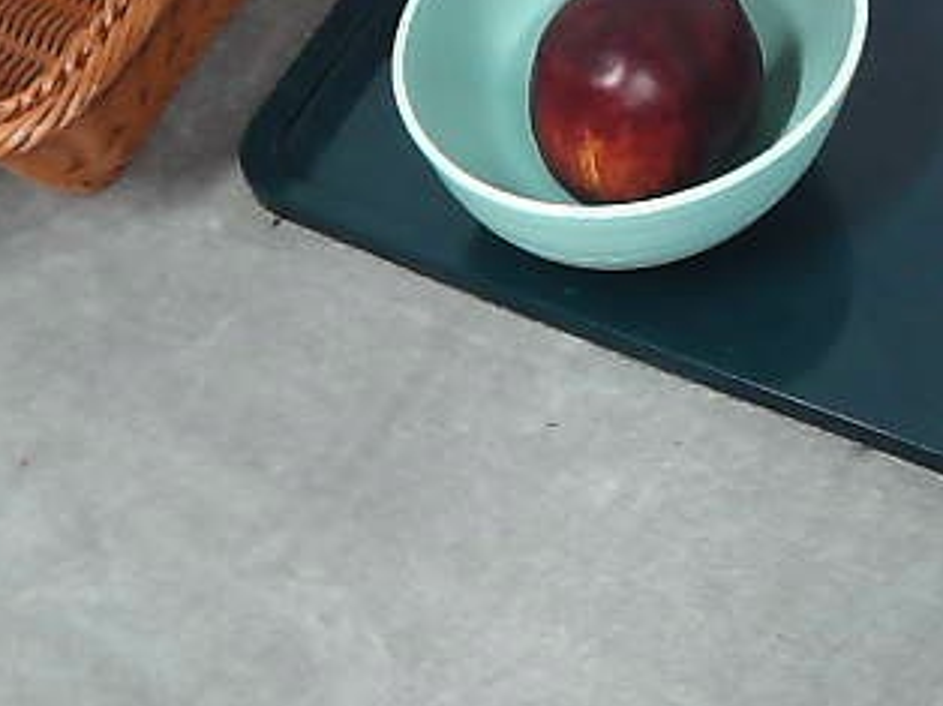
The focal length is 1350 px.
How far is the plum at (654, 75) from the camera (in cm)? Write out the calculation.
Actual span ≈ 5.9 cm
Endpoints: (532, 116), (754, 42)
Span in the image = √((754 - 532)² + (116 - 42)²) = 234 px
Distance from the camera = focal length · actual span / span in the image = 1350 · 5.9 / 234 = 34.0 cm
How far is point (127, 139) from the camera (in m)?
0.449
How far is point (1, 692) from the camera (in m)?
0.384
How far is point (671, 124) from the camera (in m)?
0.349
